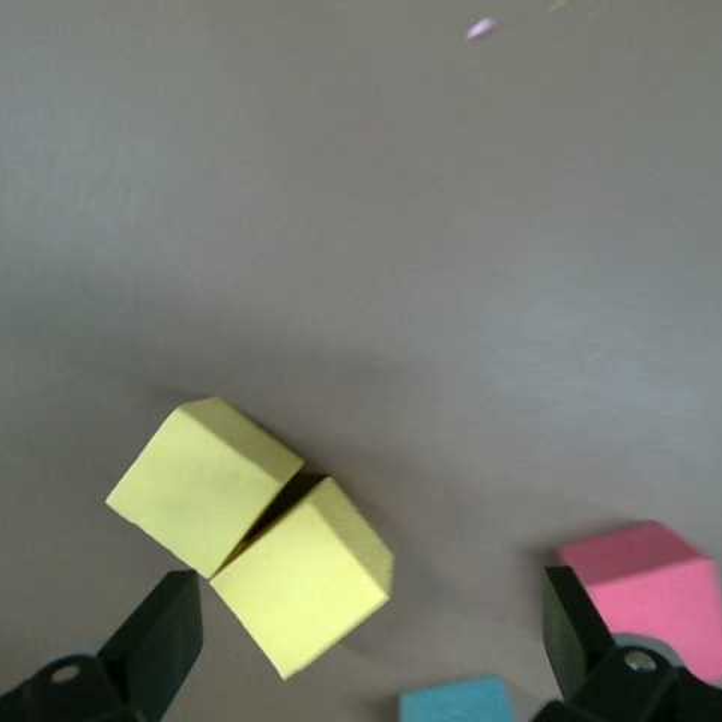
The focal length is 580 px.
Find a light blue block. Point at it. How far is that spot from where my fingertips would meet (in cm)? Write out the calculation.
Where the fingertips would meet: at (373, 575), depth: about 16.4 cm
Light blue block: at (473, 700), depth: about 31.5 cm
Forward = object depth - fingertip depth = 31.5 - 16.4 = 15.1 cm
Right of the fingertips: about 4.4 cm
Down from the fingertips: about 12.4 cm
Straight-line distance = sqrt(forward^2 + right^2 + down^2) = sqrt(15.1^2 + 4.4^2 + 12.4^2) = 20.0 cm
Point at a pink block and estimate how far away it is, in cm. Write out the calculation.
Position in the image: (650, 582)
Opposite edges: (631, 632), (691, 548)
Apparent span = sqrt((691 - 631)^2 + (632 - 548)^2) = 103 px
Actual span: about 5.2 cm
Depth = focal length * actual span / apparent span = 580 * 5.2 / 103 = 29.3 cm
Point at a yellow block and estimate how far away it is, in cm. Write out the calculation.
Position in the image: (312, 578)
Opposite edges: (268, 530), (349, 629)
Apparent span = sqrt((349 - 268)^2 + (629 - 530)^2) = 128 px
Actual span: about 5.9 cm
Depth = focal length * actual span / apparent span = 580 * 5.9 / 128 = 26.7 cm
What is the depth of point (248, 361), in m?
0.326
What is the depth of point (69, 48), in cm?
32.3
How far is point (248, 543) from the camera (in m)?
0.276
